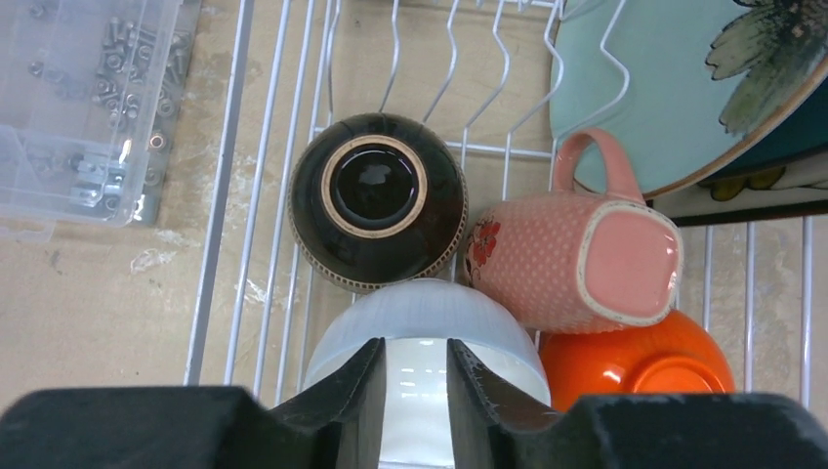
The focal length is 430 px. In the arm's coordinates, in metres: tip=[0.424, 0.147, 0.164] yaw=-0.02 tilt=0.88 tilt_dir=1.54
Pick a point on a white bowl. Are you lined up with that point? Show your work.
White bowl: at (424, 312)
Where the gripper would land if it went straight down: (414, 339)
Offset right in the picture ≈ 0.004 m
Offset up in the picture ≈ 0.011 m
Picture right, in the arm's axes = (cos(yaw), sin(yaw)) = (cos(-0.02), sin(-0.02)) = (1.000, -0.020)
Picture up, in the arm's axes = (-sin(yaw), cos(yaw)) = (0.020, 1.000)
Move = offset right · picture right + offset up · picture up = 0.004 · (1.000, -0.020) + 0.011 · (0.020, 1.000) = (0.004, 0.011) m
Goal = tip + move = (0.424, 0.147) + (0.004, 0.011) = (0.428, 0.158) m
Length of the move = √(0.004² + 0.011²) = 0.012 m
Lined up (within 0.02 m)? 0.012 < 0.02, so yes
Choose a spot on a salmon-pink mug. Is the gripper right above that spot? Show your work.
Salmon-pink mug: at (573, 254)
Where the gripper would land if it went straight down: (414, 339)
Offset right in the picture ≈ 0.064 m
Offset up in the picture ≈ 0.033 m
Picture right, in the arm's axes = (cos(yaw), sin(yaw)) = (cos(-0.02), sin(-0.02)) = (1.000, -0.020)
Picture up, in the arm's axes = (-sin(yaw), cos(yaw)) = (0.020, 1.000)
Move = offset right · picture right + offset up · picture up = 0.064 · (1.000, -0.020) + 0.033 · (0.020, 1.000) = (0.065, 0.032) m
Goal = tip + move = (0.424, 0.147) + (0.065, 0.032) = (0.489, 0.179) m
Length of the move = √(0.065² + 0.032²) = 0.072 m
Lined up (within 0.02 m)? 0.072 ≥ 0.02, so no
